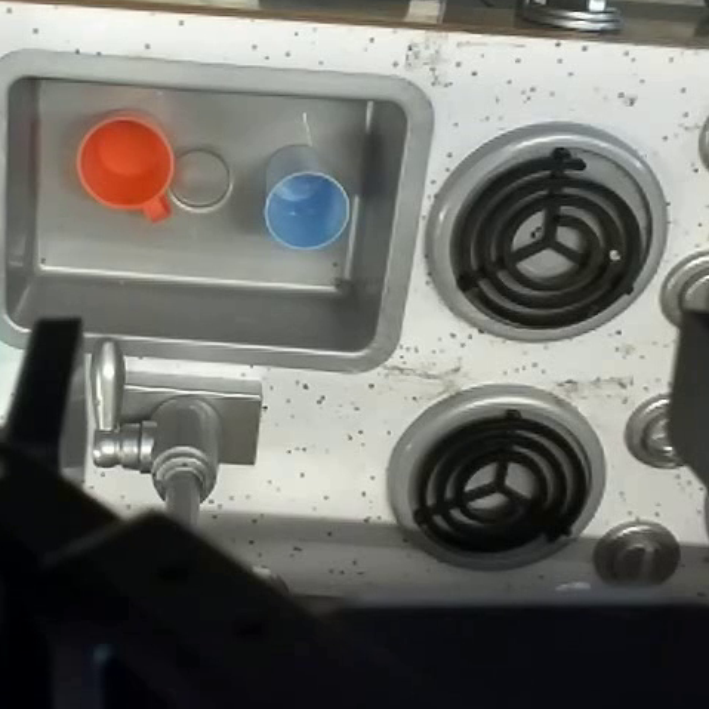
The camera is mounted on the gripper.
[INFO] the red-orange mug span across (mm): 58
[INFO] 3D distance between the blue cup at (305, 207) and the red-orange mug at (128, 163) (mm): 111
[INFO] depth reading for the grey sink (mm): 627
